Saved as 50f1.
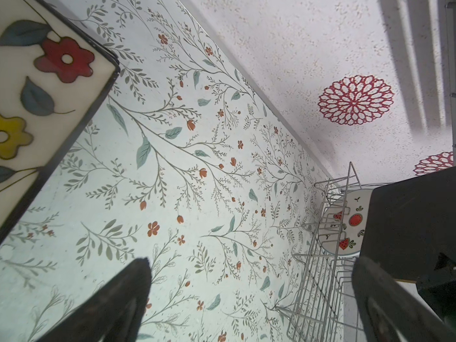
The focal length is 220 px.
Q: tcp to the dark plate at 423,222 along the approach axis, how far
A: Something like 8.5 inches.
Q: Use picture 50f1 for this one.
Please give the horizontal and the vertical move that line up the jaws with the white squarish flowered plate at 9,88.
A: The move is 7.5 inches left and 1.9 inches up.
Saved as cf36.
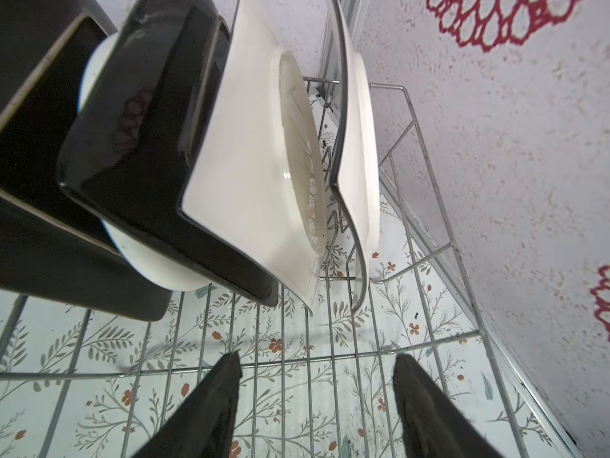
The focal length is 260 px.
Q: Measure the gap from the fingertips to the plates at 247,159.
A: About 3.6 inches from the plates at 247,159.
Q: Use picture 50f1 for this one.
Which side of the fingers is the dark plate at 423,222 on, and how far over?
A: About 11.9 inches right.
